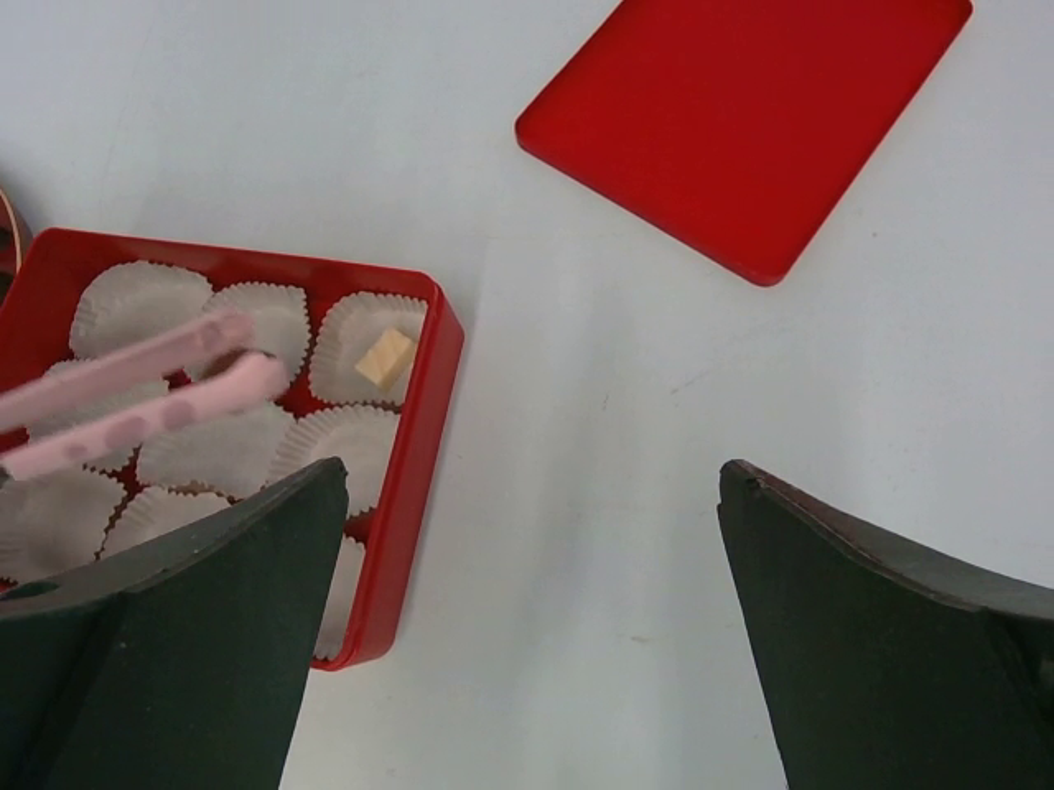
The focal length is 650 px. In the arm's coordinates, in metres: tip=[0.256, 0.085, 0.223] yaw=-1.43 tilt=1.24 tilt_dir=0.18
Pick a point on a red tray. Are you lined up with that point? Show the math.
Red tray: pixel (68, 259)
Where the gripper would land if lowered vertically: (581, 563)
Offset right in the image ~ -0.302 m
Offset up in the image ~ 0.178 m
Image right, in the arm's axes = (cos(yaw), sin(yaw)) = (cos(-1.43), sin(-1.43)) = (0.140, -0.990)
Image up, in the arm's axes = (-sin(yaw), cos(yaw)) = (0.990, 0.140)
Move = offset right * image right + offset up * image up = -0.302 * (0.140, -0.990) + 0.178 * (0.990, 0.140) = (0.134, 0.324) m
New position = tip + move = (0.256, 0.085) + (0.134, 0.324) = (0.390, 0.409) m
Distance to move = sqrt(0.134**2 + 0.324**2) = 0.351 m
Lined up (within 0.02 m)? 0.351 >= 0.02, so no
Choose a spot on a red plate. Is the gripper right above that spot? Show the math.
Red plate: pixel (727, 119)
Where the gripper would land if lowered vertically: (581, 563)
Offset right in the image ~ 0.102 m
Offset up in the image ~ 0.273 m
Image right, in the arm's axes = (cos(yaw), sin(yaw)) = (cos(-1.43), sin(-1.43)) = (0.140, -0.990)
Image up, in the arm's axes = (-sin(yaw), cos(yaw)) = (0.990, 0.140)
Move = offset right * image right + offset up * image up = 0.102 * (0.140, -0.990) + 0.273 * (0.990, 0.140) = (0.285, -0.063) m
New position = tip + move = (0.256, 0.085) + (0.285, -0.063) = (0.541, 0.022) m
Distance to move = sqrt(0.285**2 + (-0.063)**2) = 0.292 m
Lined up (within 0.02 m)? 0.292 >= 0.02, so no
